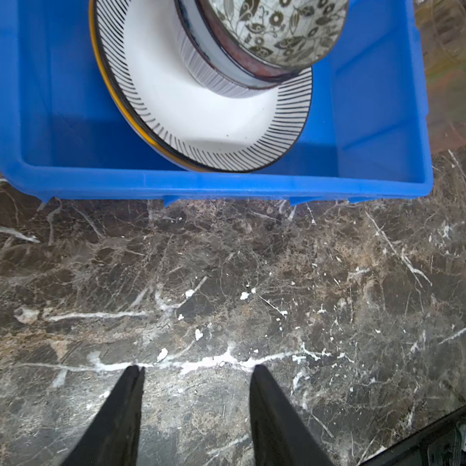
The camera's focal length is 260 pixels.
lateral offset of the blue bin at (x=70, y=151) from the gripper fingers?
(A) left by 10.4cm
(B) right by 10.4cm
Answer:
A
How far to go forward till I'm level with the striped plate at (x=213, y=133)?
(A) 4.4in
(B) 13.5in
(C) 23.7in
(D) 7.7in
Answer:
D
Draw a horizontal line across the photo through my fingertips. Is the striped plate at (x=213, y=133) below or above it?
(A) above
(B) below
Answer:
A
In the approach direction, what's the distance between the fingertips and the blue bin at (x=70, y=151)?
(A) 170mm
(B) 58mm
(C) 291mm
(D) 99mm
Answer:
A
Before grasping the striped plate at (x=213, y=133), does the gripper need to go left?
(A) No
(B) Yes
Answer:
A
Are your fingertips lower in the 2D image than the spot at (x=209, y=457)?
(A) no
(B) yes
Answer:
A
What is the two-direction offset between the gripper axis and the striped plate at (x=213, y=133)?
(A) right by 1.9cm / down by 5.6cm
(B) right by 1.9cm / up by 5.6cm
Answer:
B
